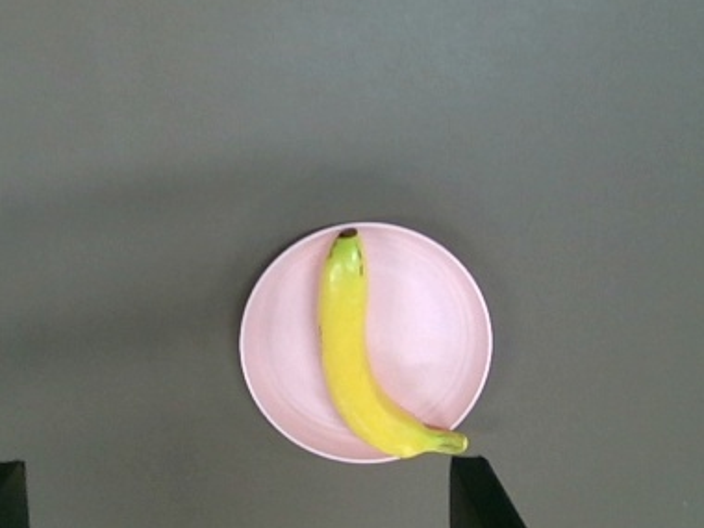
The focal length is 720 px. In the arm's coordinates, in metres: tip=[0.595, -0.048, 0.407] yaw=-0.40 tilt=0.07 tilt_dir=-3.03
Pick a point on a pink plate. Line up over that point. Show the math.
Pink plate: at (427, 310)
Where the gripper would land: (297, 208)
Error right in the image ≈ 0.102 m
Error up in the image ≈ -0.083 m
Image right, in the arm's axes = (cos(yaw), sin(yaw)) = (cos(-0.40), sin(-0.40)) = (0.921, -0.389)
Image up, in the arm's axes = (-sin(yaw), cos(yaw)) = (0.389, 0.921)
Move = error right × image right + error up × image up = 0.102 × (0.921, -0.389) + (-0.083) × (0.389, 0.921) = (0.062, -0.116) m
Goal = tip + move = (0.595, -0.048) + (0.062, -0.116) = (0.657, -0.164) m
Length of the move = √(0.062² + (-0.116)²) = 0.132 m
Already lined up (within 0.02 m)? 0.132 ≥ 0.02, so no
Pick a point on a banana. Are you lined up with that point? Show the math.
Banana: at (365, 406)
Where the gripper would land: (297, 208)
Error right in the image ≈ 0.052 m
Error up in the image ≈ -0.153 m
Image right, in the arm's axes = (cos(yaw), sin(yaw)) = (cos(-0.40), sin(-0.40)) = (0.921, -0.389)
Image up, in the arm's axes = (-sin(yaw), cos(yaw)) = (0.389, 0.921)
Move = error right × image right + error up × image up = 0.052 × (0.921, -0.389) + (-0.153) × (0.389, 0.921) = (-0.012, -0.161) m
Goal = tip + move = (0.595, -0.048) + (-0.012, -0.161) = (0.583, -0.209) m
Length of the move = √((-0.012)² + (-0.161)²) = 0.161 m
Lined up (within 0.02 m)? 0.161 ≥ 0.02, so no
